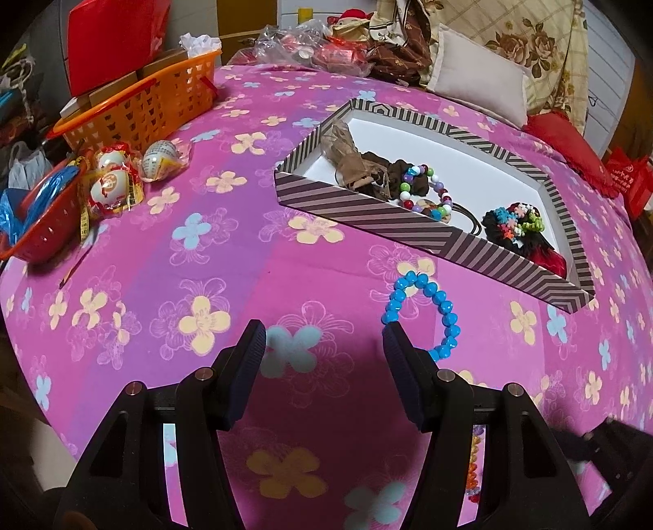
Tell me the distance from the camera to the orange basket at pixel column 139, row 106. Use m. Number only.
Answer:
0.221
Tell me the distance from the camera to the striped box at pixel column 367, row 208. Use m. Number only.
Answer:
0.182
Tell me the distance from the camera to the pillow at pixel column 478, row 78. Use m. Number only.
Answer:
0.564
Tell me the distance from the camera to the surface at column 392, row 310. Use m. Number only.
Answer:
0.159
